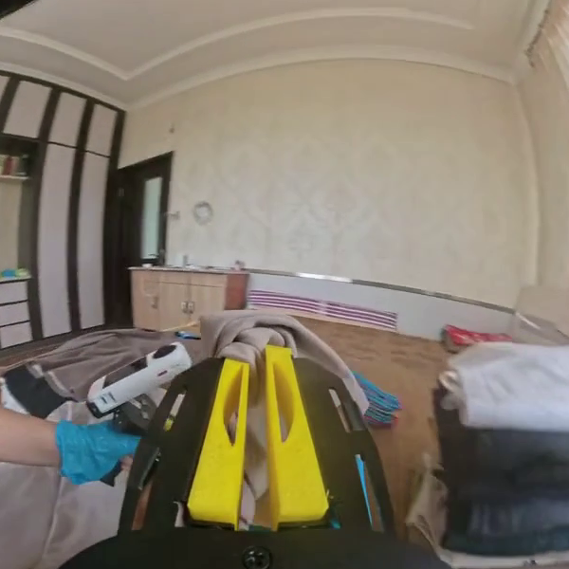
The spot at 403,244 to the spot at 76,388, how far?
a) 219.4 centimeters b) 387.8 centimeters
b
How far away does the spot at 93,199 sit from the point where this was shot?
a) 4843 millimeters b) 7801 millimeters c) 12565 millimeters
a
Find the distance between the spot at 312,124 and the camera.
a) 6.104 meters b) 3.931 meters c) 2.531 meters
b
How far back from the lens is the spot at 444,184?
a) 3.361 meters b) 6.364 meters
a
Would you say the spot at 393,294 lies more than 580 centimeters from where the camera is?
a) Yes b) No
b
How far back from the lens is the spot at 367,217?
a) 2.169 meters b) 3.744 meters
b
